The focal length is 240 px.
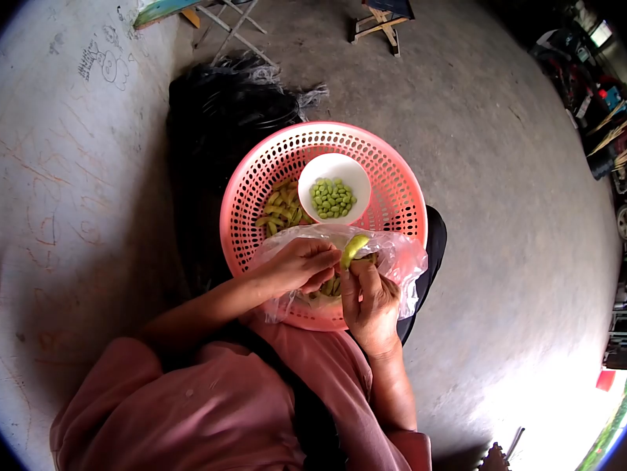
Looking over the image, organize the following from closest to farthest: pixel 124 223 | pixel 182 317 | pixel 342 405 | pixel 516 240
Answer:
pixel 342 405
pixel 182 317
pixel 124 223
pixel 516 240

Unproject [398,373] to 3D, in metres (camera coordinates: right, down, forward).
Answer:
(0.119, 0.194, 0.284)

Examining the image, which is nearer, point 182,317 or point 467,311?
point 182,317

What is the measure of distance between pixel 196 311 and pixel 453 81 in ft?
5.015

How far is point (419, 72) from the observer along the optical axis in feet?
3.155

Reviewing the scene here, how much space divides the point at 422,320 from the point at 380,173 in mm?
604

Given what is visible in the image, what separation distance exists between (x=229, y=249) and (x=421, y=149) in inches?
33.63

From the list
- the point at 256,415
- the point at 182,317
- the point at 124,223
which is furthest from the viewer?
the point at 124,223

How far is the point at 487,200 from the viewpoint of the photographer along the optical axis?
2.815 ft

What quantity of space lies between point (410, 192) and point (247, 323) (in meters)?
0.344

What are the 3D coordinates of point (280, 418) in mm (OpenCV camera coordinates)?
(-29, 164, 170)

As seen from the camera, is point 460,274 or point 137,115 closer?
point 137,115

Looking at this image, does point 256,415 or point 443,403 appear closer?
point 256,415

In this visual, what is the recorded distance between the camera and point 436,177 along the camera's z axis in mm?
849

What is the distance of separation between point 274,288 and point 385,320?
0.141 m

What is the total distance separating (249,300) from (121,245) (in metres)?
0.283

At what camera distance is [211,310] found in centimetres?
28.7

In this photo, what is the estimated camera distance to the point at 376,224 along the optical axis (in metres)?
0.479

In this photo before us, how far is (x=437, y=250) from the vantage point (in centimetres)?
42.5

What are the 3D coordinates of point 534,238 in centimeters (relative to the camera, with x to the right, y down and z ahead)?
(114.7, 1.6, 85.8)

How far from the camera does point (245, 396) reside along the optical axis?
0.559 ft

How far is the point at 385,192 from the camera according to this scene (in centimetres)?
45.1

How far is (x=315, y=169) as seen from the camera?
415 mm
